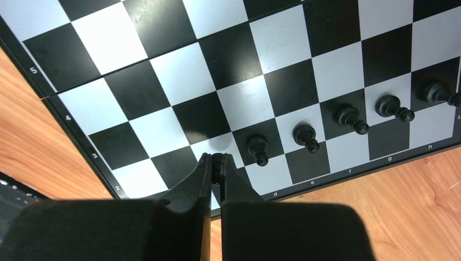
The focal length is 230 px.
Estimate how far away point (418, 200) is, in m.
0.231
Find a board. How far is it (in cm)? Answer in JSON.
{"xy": [165, 78], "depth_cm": 14.6}
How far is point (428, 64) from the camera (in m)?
0.152
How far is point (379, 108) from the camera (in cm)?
15.9
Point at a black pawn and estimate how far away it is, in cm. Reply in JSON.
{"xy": [388, 108], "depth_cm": 15.5}
